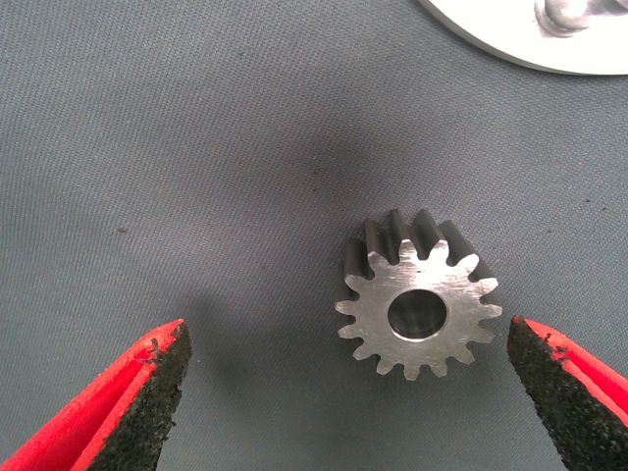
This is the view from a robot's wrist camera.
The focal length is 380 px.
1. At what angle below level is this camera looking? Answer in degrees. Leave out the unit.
70
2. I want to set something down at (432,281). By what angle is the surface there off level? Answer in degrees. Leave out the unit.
2
